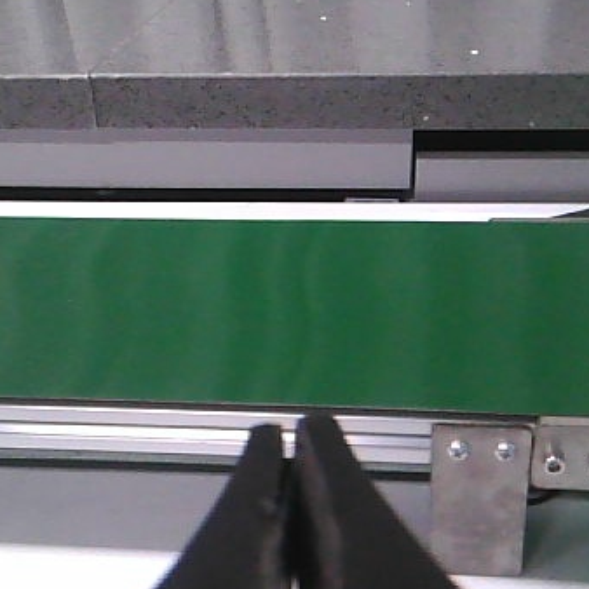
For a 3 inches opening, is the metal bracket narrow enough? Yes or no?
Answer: Yes
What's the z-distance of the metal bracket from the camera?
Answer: 11.9 inches
